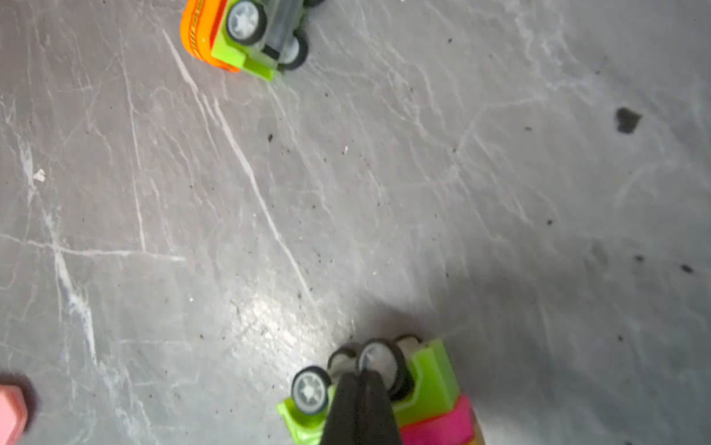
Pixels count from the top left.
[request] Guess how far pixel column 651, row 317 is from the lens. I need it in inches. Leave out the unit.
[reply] 4.4
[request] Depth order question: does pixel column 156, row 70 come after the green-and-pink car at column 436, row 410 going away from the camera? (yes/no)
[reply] Yes.
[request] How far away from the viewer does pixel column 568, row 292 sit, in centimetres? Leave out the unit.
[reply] 11.7
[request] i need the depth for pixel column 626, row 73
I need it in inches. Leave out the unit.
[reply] 4.2
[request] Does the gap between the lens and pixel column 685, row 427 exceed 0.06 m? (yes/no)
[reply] Yes.
